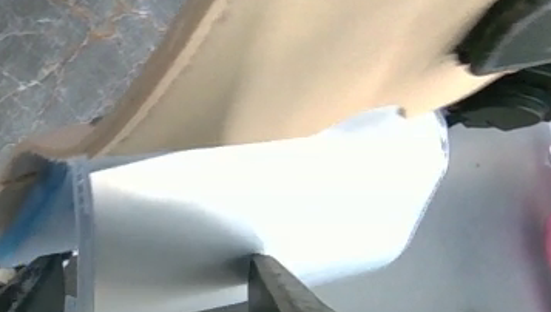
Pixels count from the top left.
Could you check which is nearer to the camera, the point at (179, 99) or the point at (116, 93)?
point at (179, 99)
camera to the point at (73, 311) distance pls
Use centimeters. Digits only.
13.0
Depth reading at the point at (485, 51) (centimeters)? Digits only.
10.7
